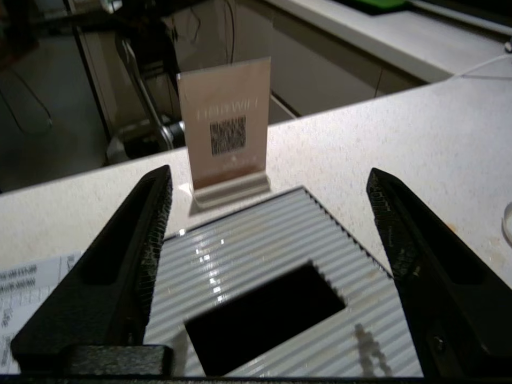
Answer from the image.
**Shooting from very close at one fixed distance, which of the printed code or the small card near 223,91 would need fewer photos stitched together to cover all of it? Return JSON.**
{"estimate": "the printed code"}

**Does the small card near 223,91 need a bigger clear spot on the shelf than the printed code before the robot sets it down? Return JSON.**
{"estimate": "yes"}

